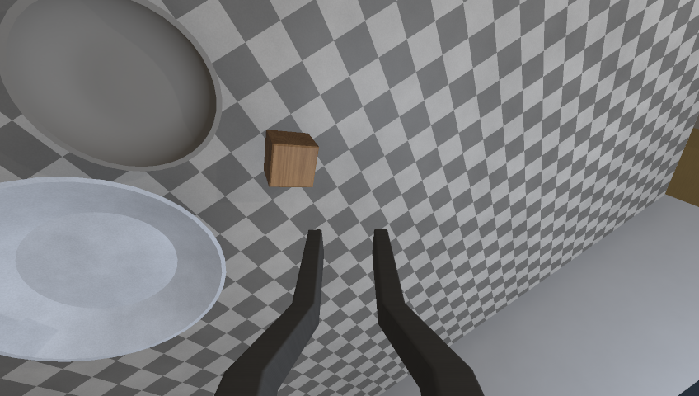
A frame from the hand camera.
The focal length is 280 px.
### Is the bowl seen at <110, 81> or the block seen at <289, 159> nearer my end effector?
block

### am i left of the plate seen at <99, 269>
no

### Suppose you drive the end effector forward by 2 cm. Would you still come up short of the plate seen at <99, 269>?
yes

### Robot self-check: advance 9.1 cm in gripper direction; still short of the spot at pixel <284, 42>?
yes

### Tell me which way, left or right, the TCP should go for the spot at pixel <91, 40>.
left

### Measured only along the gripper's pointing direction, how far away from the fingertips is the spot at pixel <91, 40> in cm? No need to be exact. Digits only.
9

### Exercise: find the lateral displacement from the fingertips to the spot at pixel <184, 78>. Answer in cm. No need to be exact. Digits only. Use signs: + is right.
-9

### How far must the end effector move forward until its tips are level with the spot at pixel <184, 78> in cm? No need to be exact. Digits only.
10

